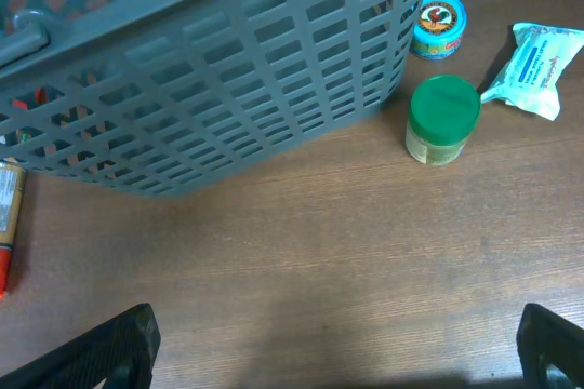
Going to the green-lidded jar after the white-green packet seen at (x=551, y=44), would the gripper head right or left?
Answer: left
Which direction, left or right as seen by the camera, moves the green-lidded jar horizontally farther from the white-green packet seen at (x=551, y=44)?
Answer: left
